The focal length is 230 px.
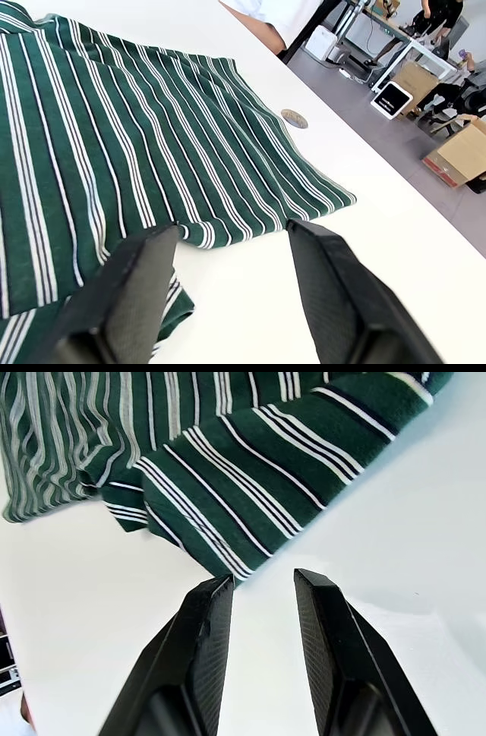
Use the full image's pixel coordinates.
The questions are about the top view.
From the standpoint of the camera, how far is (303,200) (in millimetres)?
271

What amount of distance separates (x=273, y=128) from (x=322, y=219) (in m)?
0.147

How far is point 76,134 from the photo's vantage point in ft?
0.606

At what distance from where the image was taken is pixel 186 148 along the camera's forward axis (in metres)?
0.241

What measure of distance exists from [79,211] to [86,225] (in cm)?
1.2

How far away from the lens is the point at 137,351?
0.212ft

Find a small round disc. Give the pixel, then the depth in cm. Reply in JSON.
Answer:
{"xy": [294, 118], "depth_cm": 39.1}

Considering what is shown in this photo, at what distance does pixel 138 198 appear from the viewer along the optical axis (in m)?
0.179

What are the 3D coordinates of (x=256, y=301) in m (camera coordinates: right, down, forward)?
(0.011, 0.080, 0.176)

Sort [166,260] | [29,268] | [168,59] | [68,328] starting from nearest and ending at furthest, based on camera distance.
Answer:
[68,328]
[166,260]
[29,268]
[168,59]

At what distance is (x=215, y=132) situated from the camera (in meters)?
0.281

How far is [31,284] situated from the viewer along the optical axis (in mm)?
125

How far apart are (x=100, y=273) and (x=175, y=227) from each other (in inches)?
1.56

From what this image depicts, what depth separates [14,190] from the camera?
146 mm

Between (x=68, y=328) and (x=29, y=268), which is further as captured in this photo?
(x=29, y=268)

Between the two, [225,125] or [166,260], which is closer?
[166,260]

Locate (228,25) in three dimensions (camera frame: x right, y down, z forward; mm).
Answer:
(-30, -384, 518)

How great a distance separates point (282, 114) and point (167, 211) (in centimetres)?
27.8
